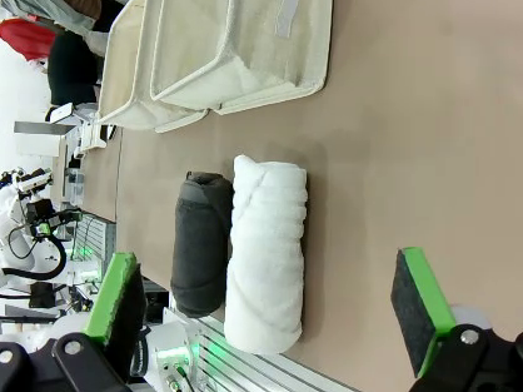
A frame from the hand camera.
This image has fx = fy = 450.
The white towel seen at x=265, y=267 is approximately 7.6 cm in width.
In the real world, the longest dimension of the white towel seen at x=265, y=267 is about 20.8 cm.
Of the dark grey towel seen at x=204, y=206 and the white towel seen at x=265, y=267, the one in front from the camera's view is the white towel.
